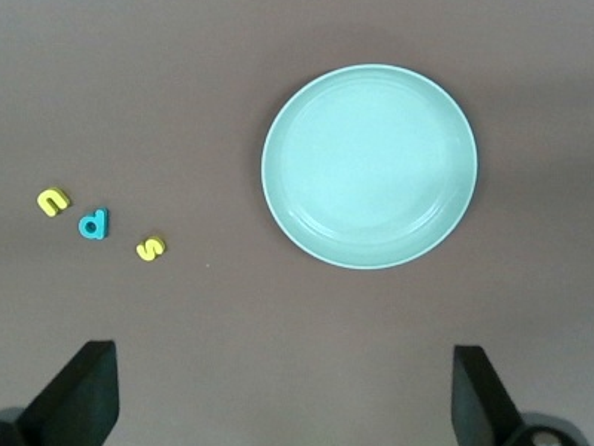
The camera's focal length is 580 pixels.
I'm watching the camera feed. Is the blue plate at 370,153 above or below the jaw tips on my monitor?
Above.

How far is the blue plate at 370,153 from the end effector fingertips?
15.4 in.

